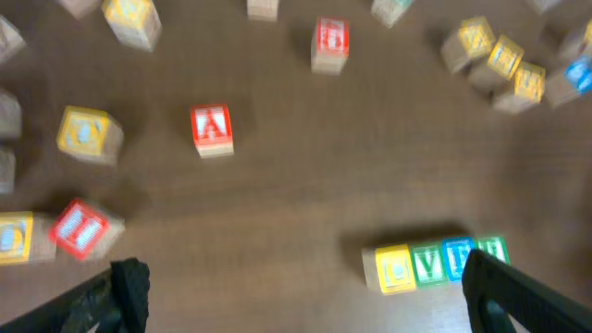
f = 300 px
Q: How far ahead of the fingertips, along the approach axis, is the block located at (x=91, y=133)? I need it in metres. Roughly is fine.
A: That'd be 0.14 m.
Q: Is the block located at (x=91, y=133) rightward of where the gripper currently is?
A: No.
